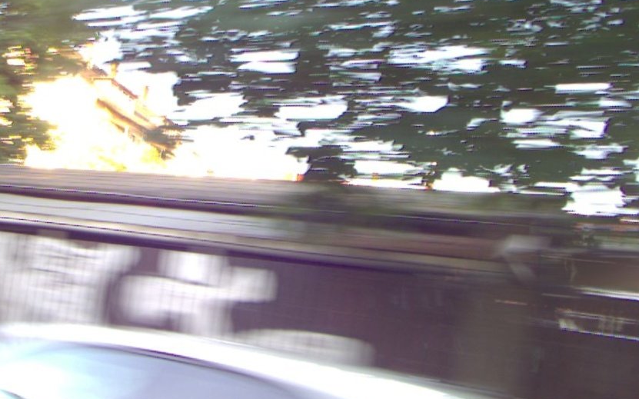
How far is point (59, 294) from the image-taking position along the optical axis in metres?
7.64

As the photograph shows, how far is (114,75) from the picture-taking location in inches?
162

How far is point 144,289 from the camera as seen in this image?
287 inches

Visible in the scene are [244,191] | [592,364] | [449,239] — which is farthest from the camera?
[244,191]

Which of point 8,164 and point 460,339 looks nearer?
point 460,339

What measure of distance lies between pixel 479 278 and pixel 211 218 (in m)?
3.37

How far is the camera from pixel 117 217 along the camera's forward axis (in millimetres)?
8278

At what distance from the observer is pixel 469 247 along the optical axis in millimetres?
7360

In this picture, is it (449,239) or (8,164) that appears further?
(8,164)

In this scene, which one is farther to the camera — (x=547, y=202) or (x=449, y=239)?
(x=449, y=239)

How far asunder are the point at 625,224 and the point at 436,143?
3.48 metres

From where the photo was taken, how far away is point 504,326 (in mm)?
5240

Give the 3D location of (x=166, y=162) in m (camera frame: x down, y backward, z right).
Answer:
(-0.29, -5.84, -1.18)

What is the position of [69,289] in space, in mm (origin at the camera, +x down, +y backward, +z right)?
(884, -7636, -2611)

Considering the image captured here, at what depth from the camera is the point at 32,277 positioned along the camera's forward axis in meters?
7.86

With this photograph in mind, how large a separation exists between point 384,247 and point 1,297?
4226mm

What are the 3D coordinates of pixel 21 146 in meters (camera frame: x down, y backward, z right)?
(-1.24, -16.72, -6.81)

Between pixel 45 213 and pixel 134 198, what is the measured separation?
58.2 inches

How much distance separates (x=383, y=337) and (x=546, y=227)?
246 cm

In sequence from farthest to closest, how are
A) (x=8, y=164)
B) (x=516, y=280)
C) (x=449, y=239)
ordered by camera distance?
(x=8, y=164) → (x=449, y=239) → (x=516, y=280)

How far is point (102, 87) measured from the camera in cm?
397

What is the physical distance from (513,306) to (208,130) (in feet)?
8.08

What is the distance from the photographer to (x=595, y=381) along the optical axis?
5946 millimetres
